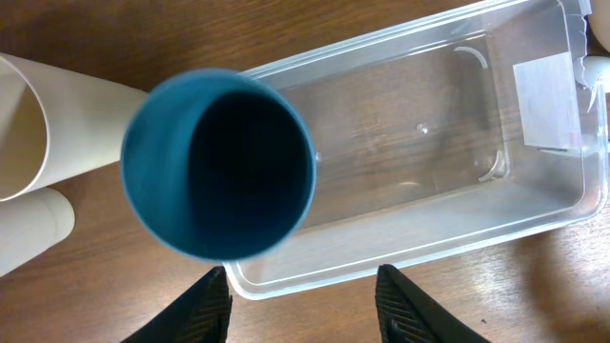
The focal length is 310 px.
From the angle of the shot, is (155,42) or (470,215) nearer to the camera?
(470,215)

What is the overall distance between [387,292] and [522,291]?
386mm

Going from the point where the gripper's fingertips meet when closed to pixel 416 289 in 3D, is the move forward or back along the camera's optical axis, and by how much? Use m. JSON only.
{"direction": "back", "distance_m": 0.019}

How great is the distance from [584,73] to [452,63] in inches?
4.50

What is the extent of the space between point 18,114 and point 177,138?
0.506 feet

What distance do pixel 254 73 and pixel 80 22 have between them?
23.3cm

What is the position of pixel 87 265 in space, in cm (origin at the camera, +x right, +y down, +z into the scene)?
(-26.8, 11.4, 37.6)

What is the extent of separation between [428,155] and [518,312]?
8.99 inches

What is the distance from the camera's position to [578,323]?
374 millimetres

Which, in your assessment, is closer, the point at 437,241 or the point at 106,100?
the point at 106,100

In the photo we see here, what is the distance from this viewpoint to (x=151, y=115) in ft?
0.489

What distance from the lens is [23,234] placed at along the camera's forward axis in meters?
0.298

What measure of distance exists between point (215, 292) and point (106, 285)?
1.277ft

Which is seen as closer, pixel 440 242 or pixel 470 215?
pixel 440 242

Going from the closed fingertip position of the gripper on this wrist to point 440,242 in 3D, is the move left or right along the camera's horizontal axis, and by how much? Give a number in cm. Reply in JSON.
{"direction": "right", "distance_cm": 11.8}

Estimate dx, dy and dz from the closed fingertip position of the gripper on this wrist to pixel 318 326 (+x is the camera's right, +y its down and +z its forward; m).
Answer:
(0.017, 0.158, 0.289)

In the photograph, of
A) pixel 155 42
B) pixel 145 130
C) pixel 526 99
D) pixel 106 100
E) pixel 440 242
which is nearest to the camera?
pixel 145 130

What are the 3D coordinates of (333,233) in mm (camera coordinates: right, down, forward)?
(31, 71, 357)

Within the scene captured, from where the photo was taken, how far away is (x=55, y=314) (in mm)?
389

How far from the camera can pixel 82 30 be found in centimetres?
32.5

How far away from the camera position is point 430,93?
0.329m

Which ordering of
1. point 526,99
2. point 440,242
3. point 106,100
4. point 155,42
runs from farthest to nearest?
point 155,42, point 526,99, point 440,242, point 106,100

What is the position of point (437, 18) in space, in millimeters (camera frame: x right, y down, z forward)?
(98, -114, 228)

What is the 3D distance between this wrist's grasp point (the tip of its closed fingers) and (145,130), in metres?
0.110

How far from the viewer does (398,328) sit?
77 millimetres

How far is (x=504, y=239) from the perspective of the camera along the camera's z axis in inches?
9.96

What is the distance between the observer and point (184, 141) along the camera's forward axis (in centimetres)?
19.9
